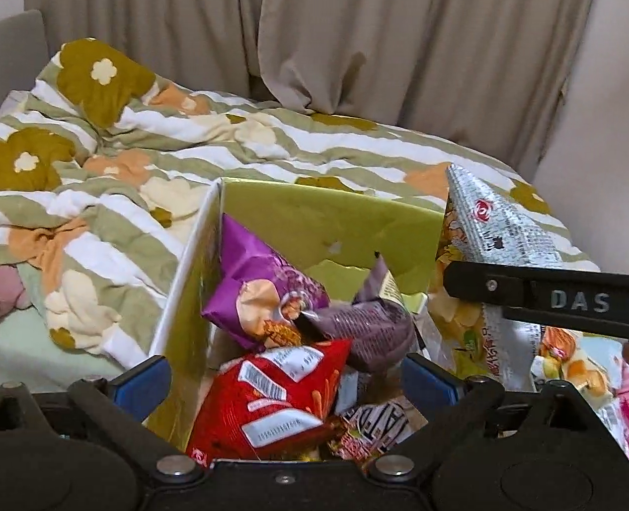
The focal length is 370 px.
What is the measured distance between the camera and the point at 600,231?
1001mm

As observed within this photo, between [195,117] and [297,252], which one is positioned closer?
[297,252]

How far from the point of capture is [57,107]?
2.597ft

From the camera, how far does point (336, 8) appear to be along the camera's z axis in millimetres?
1021

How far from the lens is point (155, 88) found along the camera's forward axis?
0.934 meters

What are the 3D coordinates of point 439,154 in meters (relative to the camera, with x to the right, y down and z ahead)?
(0.407, -0.326, 1.117)

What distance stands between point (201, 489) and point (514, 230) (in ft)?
0.513

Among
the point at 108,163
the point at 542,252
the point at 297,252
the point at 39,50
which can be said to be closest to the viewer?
the point at 542,252

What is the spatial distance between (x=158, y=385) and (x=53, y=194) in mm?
697

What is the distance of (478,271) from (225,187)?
0.763ft

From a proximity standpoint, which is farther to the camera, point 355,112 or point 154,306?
point 355,112

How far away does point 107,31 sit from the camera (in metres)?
1.025

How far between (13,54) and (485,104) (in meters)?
1.741

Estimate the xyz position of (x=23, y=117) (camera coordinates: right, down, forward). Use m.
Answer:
(-0.794, -0.399, 0.737)

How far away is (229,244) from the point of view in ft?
0.959

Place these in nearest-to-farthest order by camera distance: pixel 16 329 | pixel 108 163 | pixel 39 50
1. pixel 16 329
2. pixel 108 163
3. pixel 39 50

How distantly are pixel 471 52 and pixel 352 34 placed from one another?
0.468m

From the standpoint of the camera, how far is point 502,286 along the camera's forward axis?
13.2cm

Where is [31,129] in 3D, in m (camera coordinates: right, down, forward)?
(-0.725, -0.343, 0.712)

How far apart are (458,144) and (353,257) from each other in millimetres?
1252

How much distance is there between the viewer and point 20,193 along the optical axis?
559 mm

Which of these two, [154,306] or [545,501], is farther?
[154,306]

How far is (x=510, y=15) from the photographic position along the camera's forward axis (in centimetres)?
100.5
